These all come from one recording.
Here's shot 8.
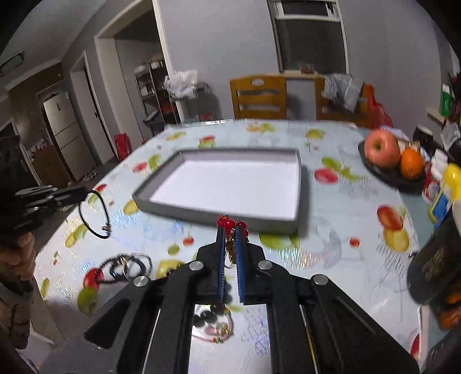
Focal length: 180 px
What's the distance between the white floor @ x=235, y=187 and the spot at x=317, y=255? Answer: 19.3 cm
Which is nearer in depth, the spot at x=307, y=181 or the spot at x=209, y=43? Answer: the spot at x=307, y=181
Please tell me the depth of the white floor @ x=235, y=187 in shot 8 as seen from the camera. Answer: 33.4 cm
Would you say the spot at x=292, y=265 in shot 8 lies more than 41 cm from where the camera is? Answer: no
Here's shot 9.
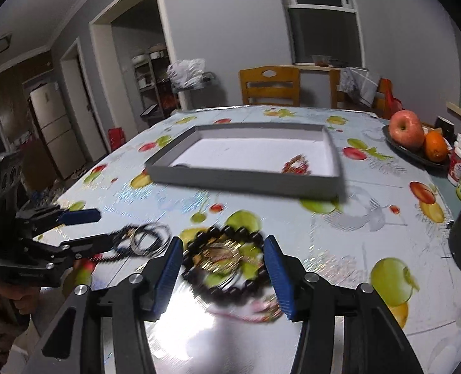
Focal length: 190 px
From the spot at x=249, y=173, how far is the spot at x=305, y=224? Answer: 9.2 cm
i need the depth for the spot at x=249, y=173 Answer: 23.9 cm
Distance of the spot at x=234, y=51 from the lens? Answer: 116.3 cm
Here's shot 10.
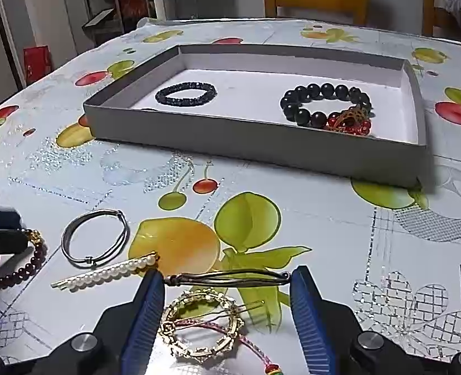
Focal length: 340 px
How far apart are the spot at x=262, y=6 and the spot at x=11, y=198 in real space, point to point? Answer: 137.3 cm
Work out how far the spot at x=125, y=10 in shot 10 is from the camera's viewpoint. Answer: 232.7 cm
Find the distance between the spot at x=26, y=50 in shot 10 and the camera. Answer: 200.6 cm
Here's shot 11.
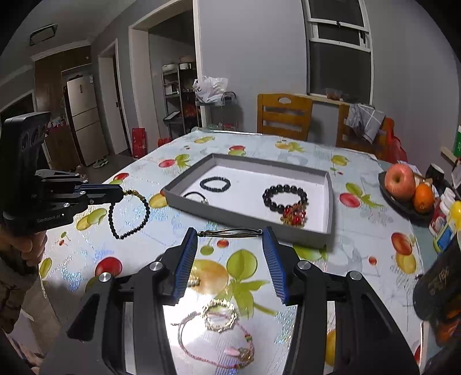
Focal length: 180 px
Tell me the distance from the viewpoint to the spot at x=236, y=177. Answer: 41.4 cm
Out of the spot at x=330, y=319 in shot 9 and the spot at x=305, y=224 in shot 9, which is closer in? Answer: the spot at x=330, y=319 in shot 9
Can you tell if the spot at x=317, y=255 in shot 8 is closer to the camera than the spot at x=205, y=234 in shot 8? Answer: yes
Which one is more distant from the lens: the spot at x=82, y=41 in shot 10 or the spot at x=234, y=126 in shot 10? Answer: the spot at x=82, y=41 in shot 10
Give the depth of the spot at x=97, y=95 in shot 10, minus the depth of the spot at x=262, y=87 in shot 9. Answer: -85.5 cm
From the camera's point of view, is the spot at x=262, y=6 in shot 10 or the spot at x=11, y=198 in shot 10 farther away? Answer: the spot at x=262, y=6 in shot 10
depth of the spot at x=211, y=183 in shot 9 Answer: 27.0 cm
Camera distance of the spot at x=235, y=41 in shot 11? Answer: 107.8 cm
